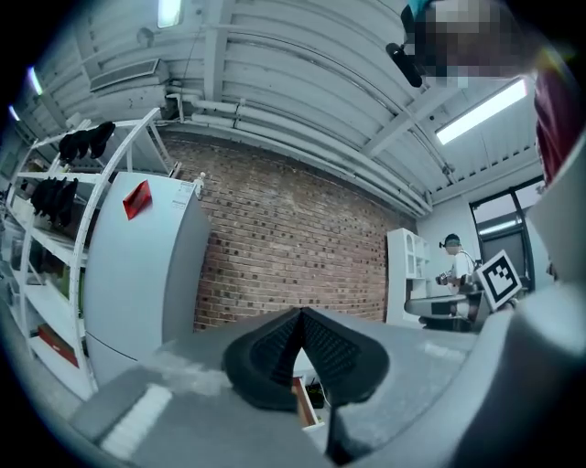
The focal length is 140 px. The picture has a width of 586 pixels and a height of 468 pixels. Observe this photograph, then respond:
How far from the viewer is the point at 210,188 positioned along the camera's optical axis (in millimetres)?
1091

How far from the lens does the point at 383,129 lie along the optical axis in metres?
1.181

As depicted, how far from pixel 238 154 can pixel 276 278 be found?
1.302 metres

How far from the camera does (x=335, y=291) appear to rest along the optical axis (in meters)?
1.285

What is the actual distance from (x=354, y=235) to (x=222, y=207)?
1418 millimetres

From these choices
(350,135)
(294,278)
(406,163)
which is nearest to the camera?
(294,278)

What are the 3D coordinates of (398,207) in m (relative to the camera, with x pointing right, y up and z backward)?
(1.821, 0.481, -2.084)

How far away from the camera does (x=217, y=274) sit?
0.966 m

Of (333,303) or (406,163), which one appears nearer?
(333,303)

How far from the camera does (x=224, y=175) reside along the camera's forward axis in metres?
1.168

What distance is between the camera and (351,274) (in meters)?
1.395

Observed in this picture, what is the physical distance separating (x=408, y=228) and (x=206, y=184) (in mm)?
3046

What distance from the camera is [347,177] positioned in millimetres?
1698

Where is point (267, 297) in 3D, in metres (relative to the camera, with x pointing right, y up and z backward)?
(-0.225, -0.511, -1.058)

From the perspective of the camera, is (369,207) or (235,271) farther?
(369,207)

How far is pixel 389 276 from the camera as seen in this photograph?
1.520 metres

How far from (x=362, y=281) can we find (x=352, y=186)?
4.094 ft

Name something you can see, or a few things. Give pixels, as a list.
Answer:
- drawer (303, 406)
